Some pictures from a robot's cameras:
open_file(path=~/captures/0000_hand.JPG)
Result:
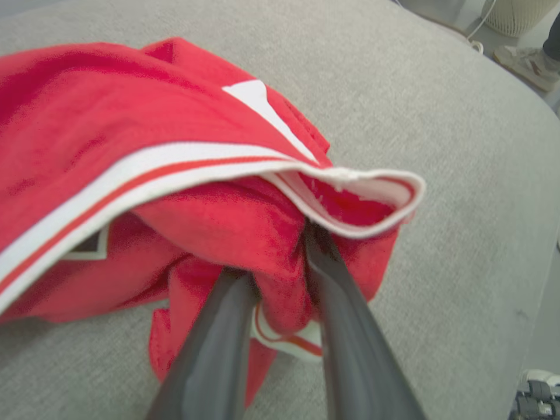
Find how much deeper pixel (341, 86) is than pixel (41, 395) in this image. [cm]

16.0

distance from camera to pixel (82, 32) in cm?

22.6

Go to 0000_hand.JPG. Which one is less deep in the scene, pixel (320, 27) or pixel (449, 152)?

pixel (449, 152)

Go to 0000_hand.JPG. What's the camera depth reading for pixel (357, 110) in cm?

25.3

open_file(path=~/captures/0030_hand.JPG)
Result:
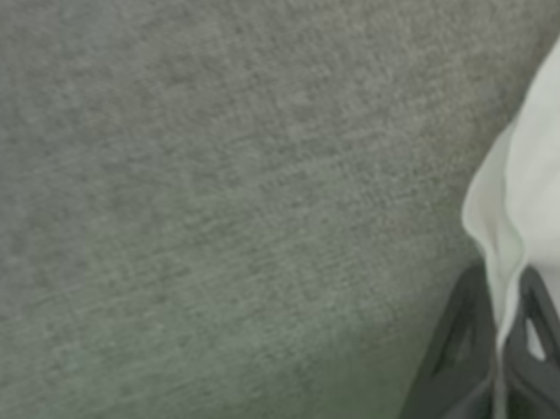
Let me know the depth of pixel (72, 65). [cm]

9.8

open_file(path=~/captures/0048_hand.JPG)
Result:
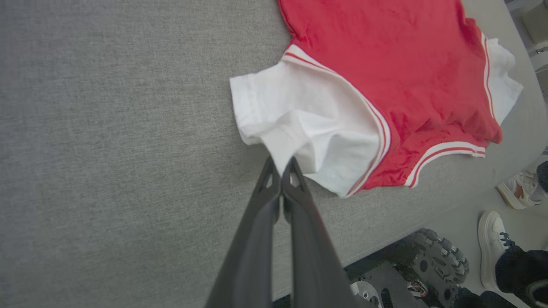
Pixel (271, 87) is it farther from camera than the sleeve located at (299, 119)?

yes

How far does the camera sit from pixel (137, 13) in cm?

14.3

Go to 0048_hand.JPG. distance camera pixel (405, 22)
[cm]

23.7

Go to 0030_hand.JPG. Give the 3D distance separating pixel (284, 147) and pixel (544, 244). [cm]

4.2

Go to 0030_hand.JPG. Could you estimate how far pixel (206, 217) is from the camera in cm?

9.6

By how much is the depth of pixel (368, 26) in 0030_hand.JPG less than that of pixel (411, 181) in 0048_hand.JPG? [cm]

11.8

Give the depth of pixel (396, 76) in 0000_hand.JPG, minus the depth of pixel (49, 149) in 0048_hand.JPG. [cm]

18.7

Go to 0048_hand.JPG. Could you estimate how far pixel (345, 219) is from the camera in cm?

18.7

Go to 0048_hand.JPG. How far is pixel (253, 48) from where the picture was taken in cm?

16.9

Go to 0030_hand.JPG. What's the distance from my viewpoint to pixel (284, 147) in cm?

9.3

